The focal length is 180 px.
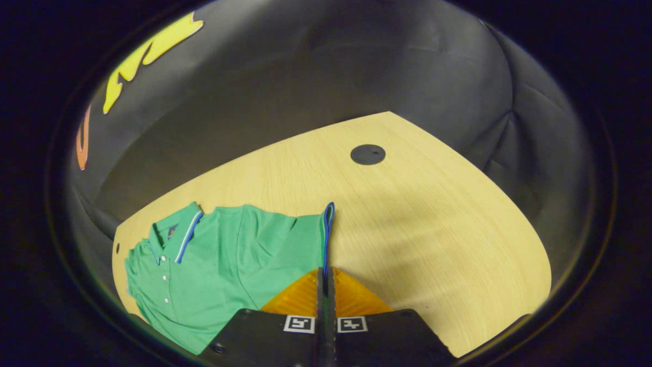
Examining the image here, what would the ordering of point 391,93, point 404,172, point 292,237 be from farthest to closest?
point 391,93, point 404,172, point 292,237

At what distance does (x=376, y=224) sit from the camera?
164 millimetres

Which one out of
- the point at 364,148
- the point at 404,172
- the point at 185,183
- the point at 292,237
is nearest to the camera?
the point at 292,237

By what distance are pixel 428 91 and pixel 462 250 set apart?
1.136 feet

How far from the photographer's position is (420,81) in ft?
0.863

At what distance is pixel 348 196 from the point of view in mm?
200

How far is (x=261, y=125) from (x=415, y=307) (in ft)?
1.205

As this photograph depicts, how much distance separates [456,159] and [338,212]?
18.5 centimetres

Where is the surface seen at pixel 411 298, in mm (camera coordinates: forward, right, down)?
(103, 71, 106)

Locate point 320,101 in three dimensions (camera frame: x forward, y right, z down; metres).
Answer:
(0.291, -0.010, -0.171)

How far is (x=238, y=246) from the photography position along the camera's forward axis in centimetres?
17.8

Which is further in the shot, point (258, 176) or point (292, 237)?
point (258, 176)

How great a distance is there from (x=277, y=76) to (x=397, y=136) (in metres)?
0.227

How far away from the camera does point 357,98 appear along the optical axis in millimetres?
300

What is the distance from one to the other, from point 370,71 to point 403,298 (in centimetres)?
37.2

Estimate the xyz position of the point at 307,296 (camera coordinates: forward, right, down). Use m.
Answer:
(0.087, -0.012, 0.078)

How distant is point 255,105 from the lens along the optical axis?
0.864 feet

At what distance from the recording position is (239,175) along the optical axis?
0.286 meters

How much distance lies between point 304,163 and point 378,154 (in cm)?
11.0

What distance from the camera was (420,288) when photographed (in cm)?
10.6

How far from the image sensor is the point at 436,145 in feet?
0.731

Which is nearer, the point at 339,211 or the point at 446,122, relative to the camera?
the point at 339,211

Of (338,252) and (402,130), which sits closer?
(338,252)
